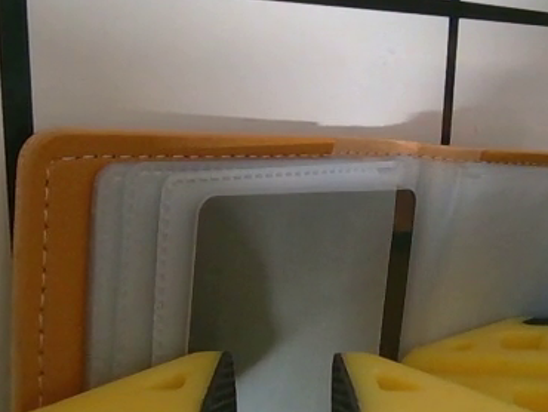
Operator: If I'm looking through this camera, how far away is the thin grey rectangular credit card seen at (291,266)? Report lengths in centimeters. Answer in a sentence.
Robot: Along the camera's viewing axis, the thin grey rectangular credit card seen at (291,266) is 10.3 cm out.
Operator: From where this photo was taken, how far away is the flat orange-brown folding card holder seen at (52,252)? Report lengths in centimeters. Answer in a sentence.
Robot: The z-distance from the camera to the flat orange-brown folding card holder seen at (52,252) is 7.8 cm.
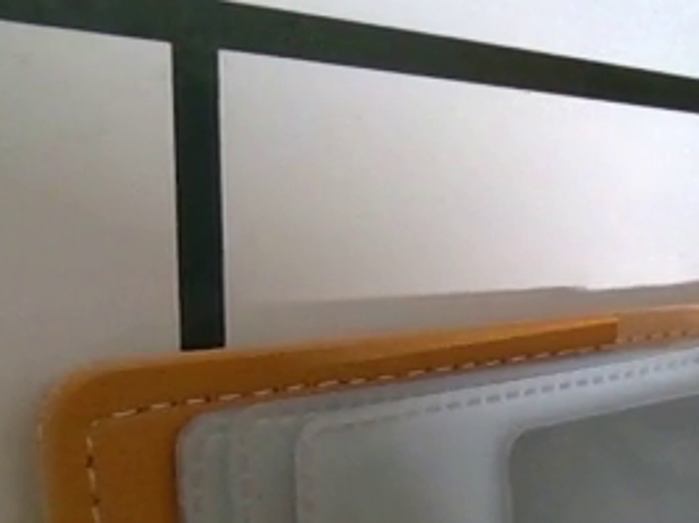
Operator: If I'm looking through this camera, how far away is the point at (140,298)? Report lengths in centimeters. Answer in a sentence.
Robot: Along the camera's viewing axis, the point at (140,298) is 8.8 cm out.
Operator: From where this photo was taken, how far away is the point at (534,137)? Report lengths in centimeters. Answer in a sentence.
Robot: The z-distance from the camera to the point at (534,137) is 10.7 cm.
